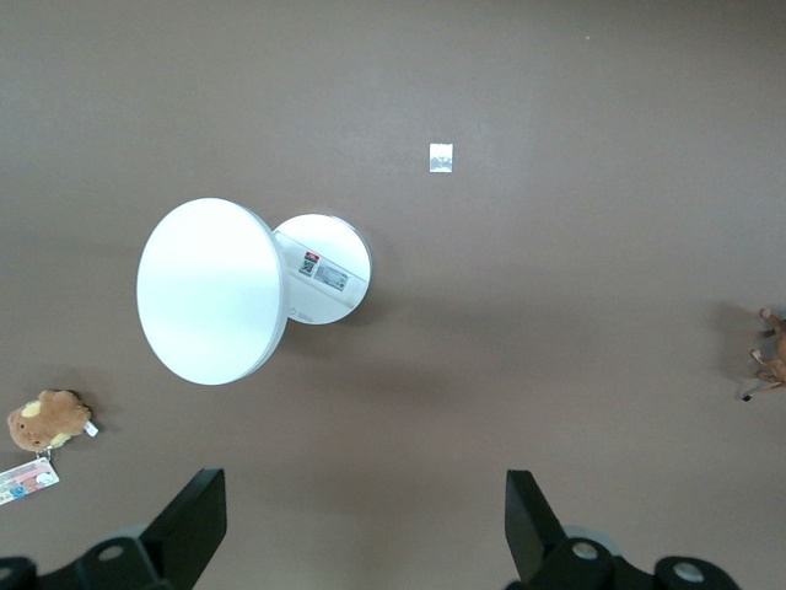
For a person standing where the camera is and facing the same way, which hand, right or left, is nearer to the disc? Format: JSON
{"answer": "left"}
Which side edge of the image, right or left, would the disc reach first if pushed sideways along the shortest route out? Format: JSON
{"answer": "left"}
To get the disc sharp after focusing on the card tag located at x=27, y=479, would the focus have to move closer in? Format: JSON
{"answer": "yes"}
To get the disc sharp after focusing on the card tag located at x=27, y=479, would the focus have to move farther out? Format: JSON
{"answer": "no"}
